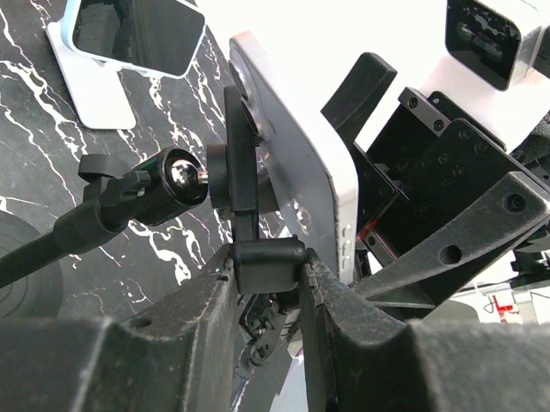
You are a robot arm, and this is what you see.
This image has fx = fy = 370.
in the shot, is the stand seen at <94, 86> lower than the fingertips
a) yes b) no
b

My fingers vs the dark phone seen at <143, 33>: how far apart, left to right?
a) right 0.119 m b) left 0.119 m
b

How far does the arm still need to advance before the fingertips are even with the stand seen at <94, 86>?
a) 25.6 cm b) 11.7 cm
a

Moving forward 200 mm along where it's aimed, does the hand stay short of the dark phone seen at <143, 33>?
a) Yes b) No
a

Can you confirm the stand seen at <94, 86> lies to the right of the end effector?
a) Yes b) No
b

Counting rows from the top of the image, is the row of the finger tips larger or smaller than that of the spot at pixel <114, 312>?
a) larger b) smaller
b

